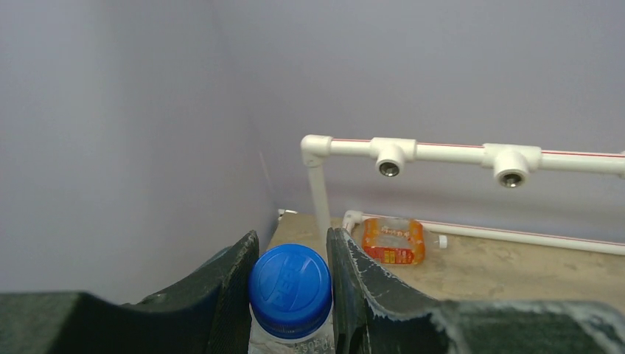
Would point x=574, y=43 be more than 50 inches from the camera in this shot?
no
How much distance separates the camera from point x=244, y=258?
4.2 inches
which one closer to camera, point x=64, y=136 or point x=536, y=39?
point x=64, y=136
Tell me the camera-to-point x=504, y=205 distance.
28.5 inches
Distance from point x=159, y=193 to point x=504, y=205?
28.4 inches
